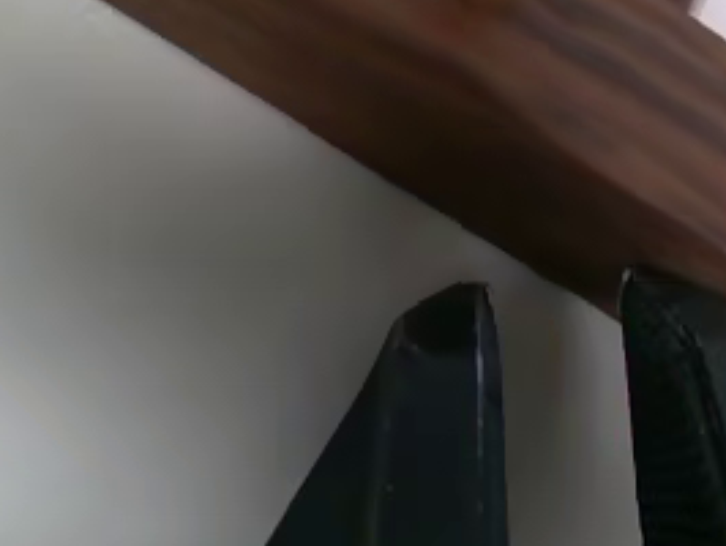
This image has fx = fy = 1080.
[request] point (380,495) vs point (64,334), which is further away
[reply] point (64,334)
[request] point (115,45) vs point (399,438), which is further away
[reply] point (115,45)
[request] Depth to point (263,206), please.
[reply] 0.105 m
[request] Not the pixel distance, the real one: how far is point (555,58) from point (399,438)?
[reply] 0.044 m
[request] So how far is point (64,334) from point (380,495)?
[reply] 0.041 m
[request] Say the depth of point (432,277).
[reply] 0.107 m
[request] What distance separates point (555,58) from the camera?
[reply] 0.099 m
